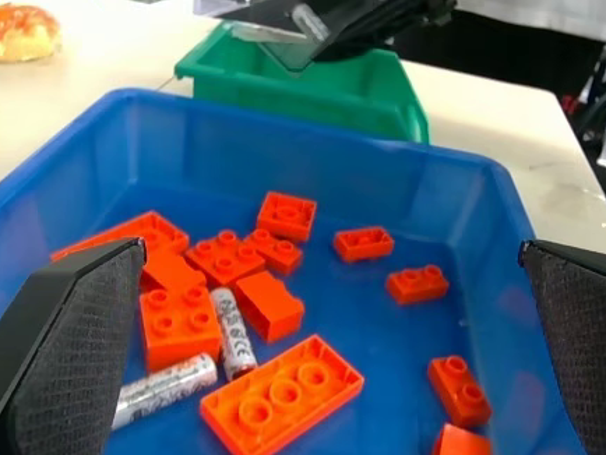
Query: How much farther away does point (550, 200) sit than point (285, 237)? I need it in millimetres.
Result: 117 mm.
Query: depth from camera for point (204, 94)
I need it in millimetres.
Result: 326 mm.
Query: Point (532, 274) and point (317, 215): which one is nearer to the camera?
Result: Point (532, 274).
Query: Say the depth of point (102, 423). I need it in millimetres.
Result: 79 mm.
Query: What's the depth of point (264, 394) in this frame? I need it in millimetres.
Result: 218 mm.
